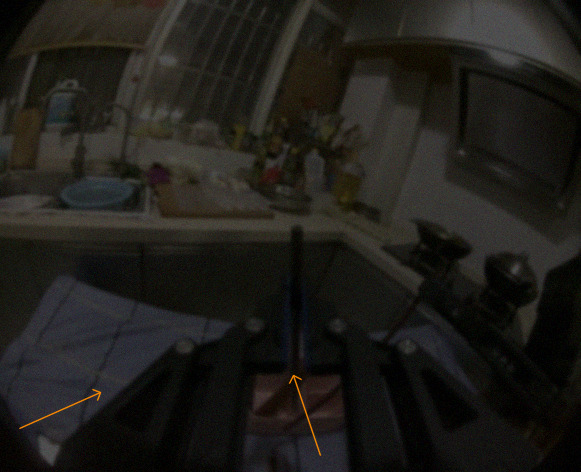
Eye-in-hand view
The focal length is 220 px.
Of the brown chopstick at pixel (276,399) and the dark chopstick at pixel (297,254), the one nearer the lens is the dark chopstick.
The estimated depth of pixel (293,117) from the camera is 1.160 meters.
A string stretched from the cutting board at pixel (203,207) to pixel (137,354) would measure 0.465 meters.
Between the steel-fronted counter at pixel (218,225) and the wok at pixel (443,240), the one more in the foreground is the steel-fronted counter.
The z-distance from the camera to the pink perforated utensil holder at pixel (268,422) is 0.192 meters.
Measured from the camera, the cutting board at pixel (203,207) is 0.638 meters away.
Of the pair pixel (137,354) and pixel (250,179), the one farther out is pixel (250,179).
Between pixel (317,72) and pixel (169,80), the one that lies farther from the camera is pixel (317,72).
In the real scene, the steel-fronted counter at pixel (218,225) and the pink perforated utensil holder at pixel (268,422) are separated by 0.506 meters, point to point.
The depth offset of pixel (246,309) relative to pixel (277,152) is -0.382 meters.
